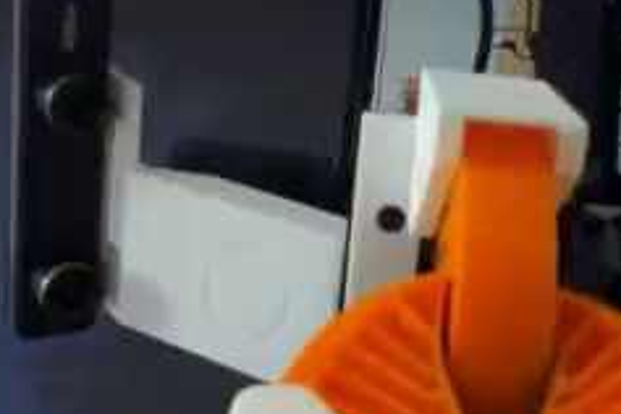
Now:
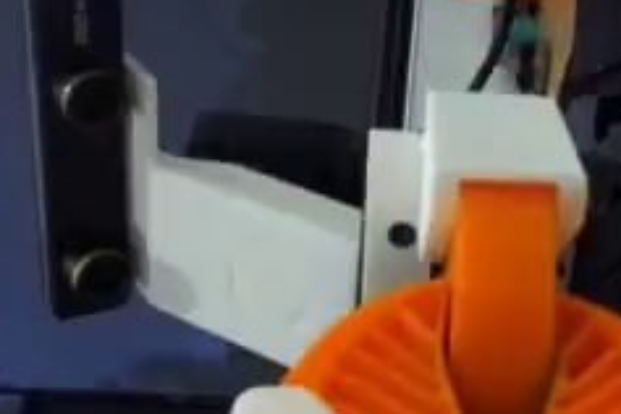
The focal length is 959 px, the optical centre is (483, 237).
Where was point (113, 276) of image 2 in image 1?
[81, 295]
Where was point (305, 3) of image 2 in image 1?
[262, 122]
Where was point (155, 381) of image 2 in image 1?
out of view
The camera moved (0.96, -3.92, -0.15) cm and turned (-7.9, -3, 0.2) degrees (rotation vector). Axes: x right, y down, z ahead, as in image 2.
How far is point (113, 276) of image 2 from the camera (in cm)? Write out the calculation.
Same point in image 1: (81, 295)
Lens distortion: small
Without the rotation = (81, 295) rotated by (7.9, 3, -0.2) degrees = (138, 164)
Shift in y = 164 - 276 = -112 px
Pixels from centre = 164 - 237 = -73 px
Depth = (focal length * move down - pixels from centre * move ahead) / shift = (959 * (-3.92) - (-73) * (-0.15)) / (-112) = (-3759.28 - 10.95) / (-112) = -3770.23 / (-112) = 33.7 cm
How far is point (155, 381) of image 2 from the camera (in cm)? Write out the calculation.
Same point in image 1: out of view, so can't triangulate
Depth: about 219.8 cm
